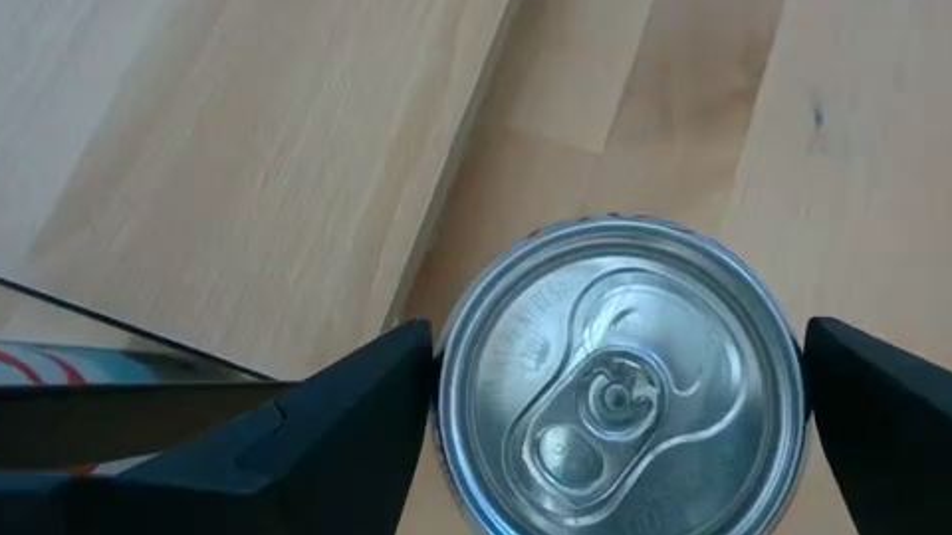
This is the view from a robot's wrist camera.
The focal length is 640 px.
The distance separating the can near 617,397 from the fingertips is 0.014 metres.
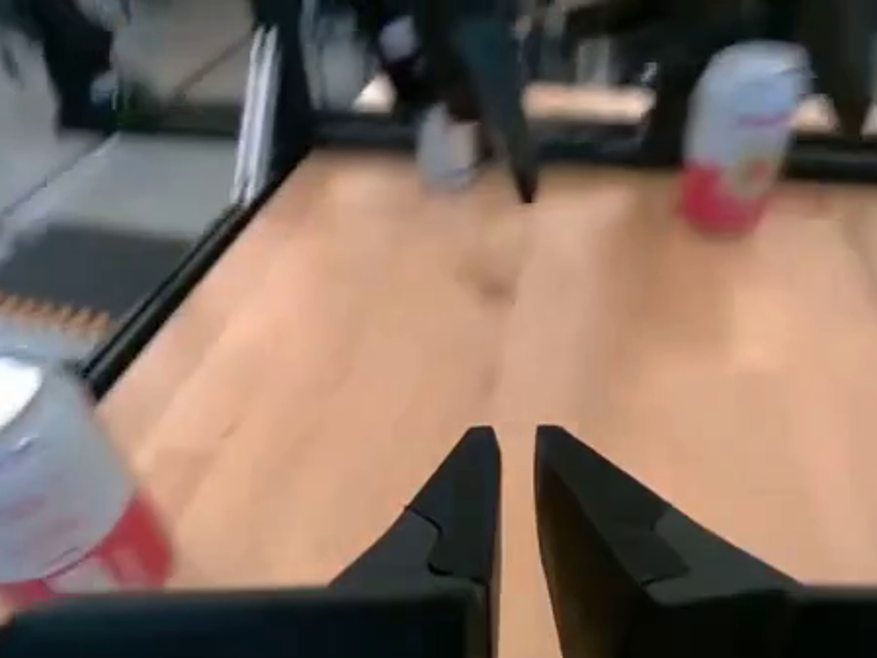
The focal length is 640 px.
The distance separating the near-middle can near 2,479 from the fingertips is 0.188 metres.
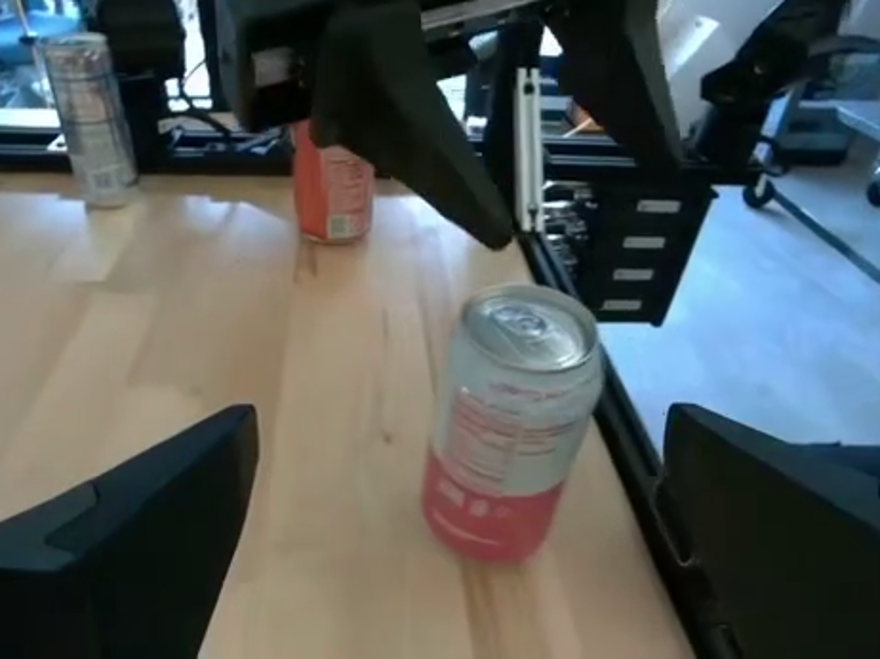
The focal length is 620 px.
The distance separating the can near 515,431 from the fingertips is 0.126 metres.
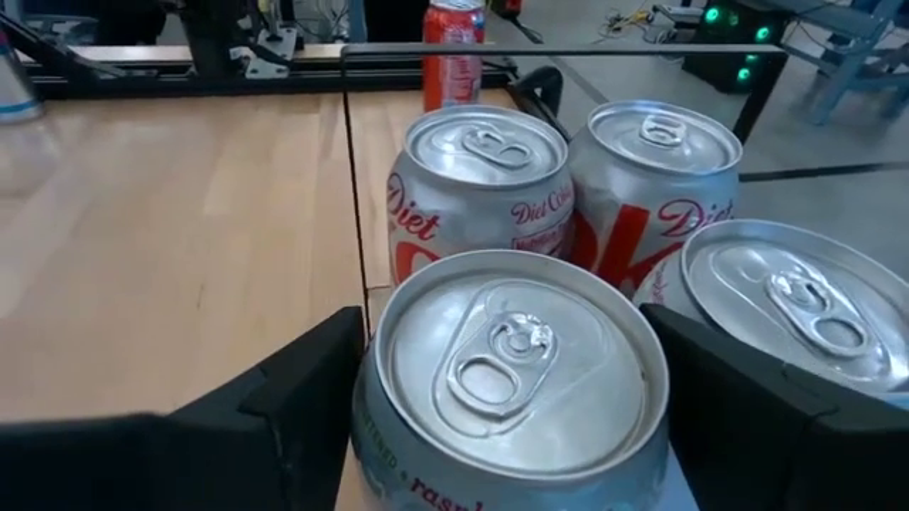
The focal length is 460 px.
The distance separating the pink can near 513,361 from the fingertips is 0.024 metres.
